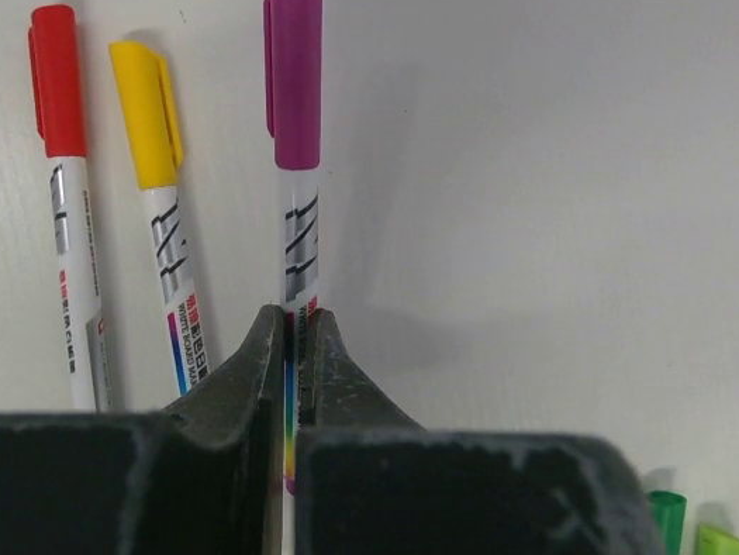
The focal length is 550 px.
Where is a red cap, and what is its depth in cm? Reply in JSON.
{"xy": [54, 33], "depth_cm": 15.1}
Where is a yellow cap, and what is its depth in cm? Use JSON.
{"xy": [141, 71], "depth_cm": 15.4}
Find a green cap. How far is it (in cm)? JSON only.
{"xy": [719, 550], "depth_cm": 17.4}
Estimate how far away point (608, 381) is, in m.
0.176
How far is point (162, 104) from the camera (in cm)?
15.9
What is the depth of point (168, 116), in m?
0.160
